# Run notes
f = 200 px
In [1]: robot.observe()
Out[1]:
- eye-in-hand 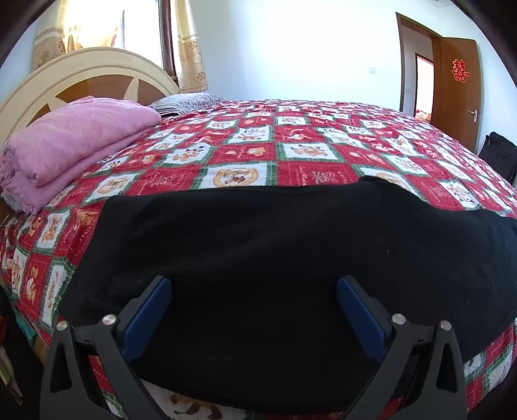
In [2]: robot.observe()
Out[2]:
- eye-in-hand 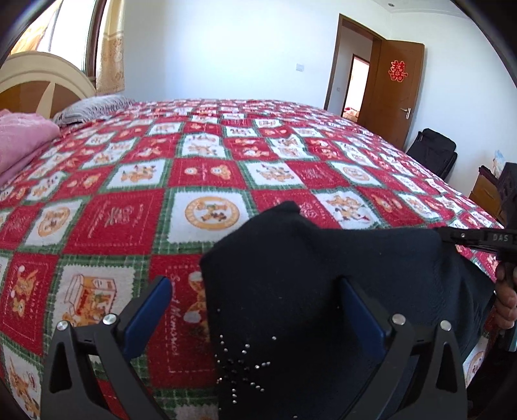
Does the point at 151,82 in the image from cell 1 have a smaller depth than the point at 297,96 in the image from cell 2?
yes
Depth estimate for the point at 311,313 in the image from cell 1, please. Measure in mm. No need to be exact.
93 mm
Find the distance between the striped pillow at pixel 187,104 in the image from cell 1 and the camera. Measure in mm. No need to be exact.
951 mm
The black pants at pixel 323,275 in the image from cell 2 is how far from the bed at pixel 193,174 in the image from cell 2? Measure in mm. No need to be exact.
195 mm
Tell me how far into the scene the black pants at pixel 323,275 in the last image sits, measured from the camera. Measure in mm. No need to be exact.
119 mm
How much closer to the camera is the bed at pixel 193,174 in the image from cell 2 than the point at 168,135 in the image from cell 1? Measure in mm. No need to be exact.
235 mm
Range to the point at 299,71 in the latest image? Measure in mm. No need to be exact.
1835 mm
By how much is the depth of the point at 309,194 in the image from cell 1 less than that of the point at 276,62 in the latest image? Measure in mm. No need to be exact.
1593 mm
